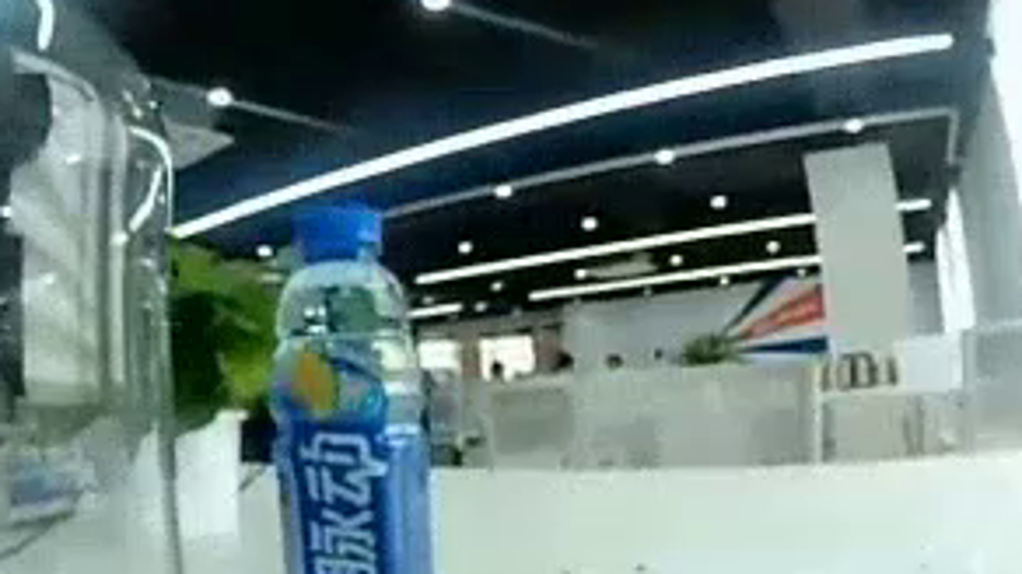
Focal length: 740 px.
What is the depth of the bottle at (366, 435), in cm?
32.4
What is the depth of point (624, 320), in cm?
520.8
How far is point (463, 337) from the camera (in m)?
5.25
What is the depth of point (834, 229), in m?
4.86
